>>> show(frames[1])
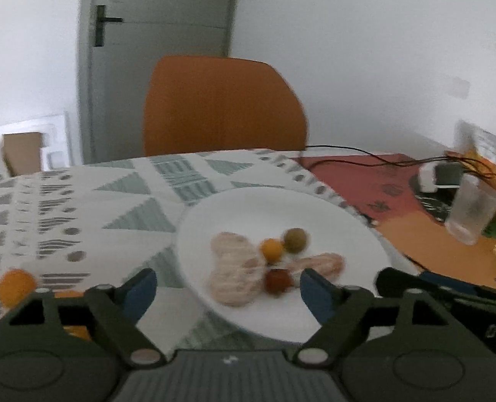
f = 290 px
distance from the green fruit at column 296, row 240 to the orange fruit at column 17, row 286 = 10.0 inches
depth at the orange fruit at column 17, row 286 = 6.2 inches
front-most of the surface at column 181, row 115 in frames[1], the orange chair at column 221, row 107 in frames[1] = the surface at column 181, row 115 in frames[1]
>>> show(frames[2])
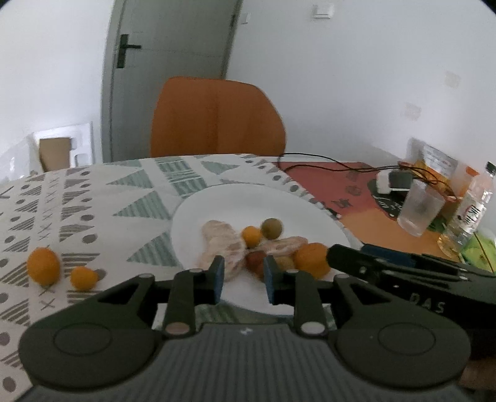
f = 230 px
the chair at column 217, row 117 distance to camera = 28.0 inches
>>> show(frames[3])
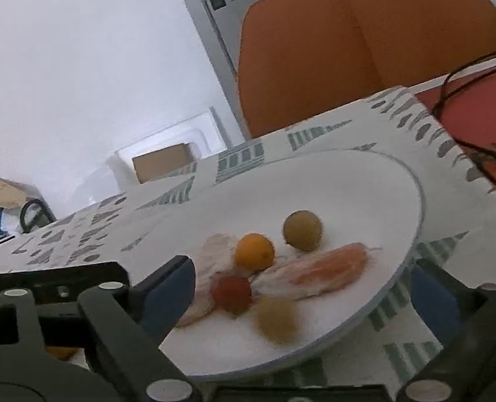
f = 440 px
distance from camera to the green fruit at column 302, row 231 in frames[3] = 10.6 inches
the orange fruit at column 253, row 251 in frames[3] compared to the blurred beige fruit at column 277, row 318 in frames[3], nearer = the blurred beige fruit
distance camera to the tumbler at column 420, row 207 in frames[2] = 14.2 inches
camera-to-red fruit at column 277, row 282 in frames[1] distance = 9.0 inches
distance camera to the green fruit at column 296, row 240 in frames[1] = 10.9 inches
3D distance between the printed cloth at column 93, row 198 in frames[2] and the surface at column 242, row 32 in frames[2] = 60.4 inches
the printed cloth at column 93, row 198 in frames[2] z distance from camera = 10.8 inches
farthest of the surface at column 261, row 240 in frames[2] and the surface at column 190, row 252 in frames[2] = the surface at column 261, row 240 in frames[2]
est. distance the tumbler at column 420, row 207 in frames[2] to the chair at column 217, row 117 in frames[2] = 24.9 inches
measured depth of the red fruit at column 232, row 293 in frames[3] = 9.7 inches
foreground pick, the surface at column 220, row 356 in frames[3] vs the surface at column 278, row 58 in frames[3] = the surface at column 220, row 356 in frames[3]
